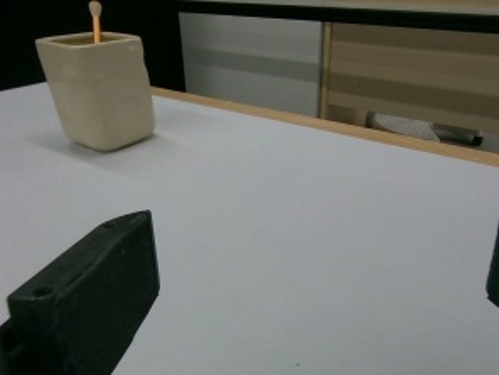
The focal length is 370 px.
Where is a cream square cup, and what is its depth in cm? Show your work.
Position in the image: (95, 71)
Opposite edges: (53, 98), (147, 80)
Span in the image = √((147 − 53)² + (98 − 80)²) = 96 px
Actual span ≈ 9.6 cm
Depth = focal length × actual span ÷ span in the image = 370 × 9.6 ÷ 96 = 37.0 cm
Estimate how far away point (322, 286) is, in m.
0.223
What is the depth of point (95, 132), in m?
0.371
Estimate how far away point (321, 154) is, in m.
0.394
